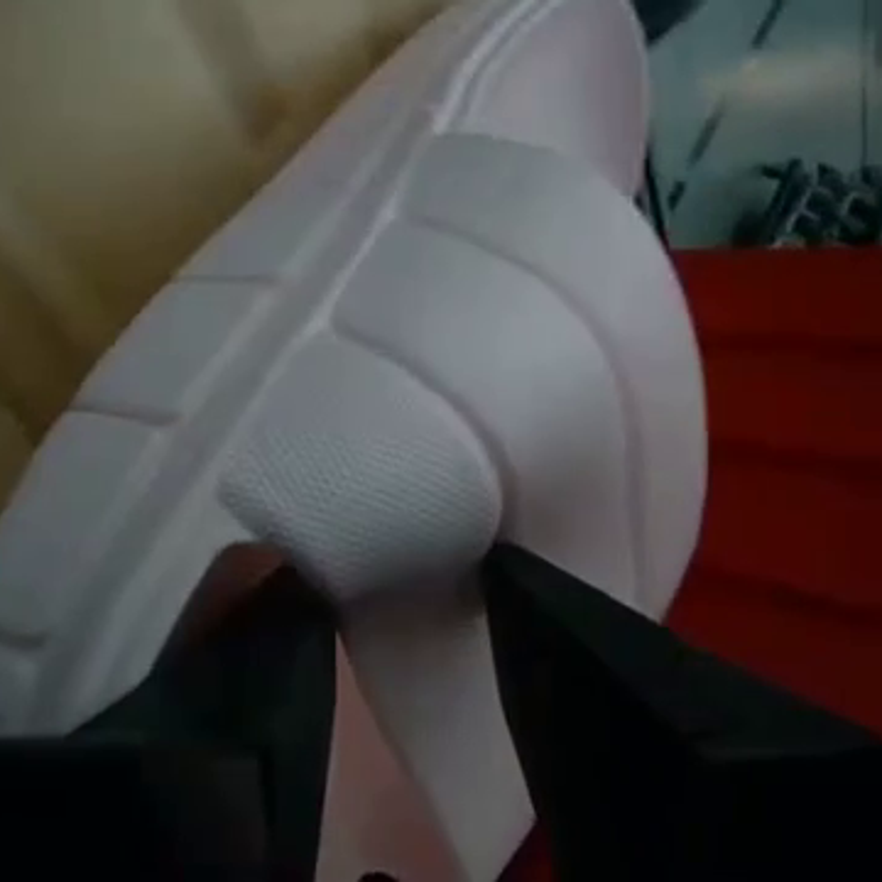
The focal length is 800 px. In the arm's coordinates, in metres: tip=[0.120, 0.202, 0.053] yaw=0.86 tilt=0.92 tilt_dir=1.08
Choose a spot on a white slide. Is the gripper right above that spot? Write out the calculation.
White slide: pixel (385, 368)
Going straight down, the gripper lands at: (414, 586)
Offset right in the picture ≈ -0.011 m
Offset up in the picture ≈ 0.031 m
Picture right, in the arm's axes = (cos(yaw), sin(yaw)) = (cos(0.86), sin(0.86)) = (0.652, 0.758)
Picture up, in the arm's axes = (-sin(yaw), cos(yaw)) = (-0.758, 0.652)
Move = offset right × picture right + offset up × picture up = -0.011 × (0.652, 0.758) + 0.031 × (-0.758, 0.652) = (-0.031, 0.012) m
Goal = tip + move = (0.120, 0.202) + (-0.031, 0.012) = (0.089, 0.214) m
Distance to move = √((-0.031)² + 0.012²) = 0.033 m
Lined up (within 0.02 m)? 0.033 ≥ 0.02, so no
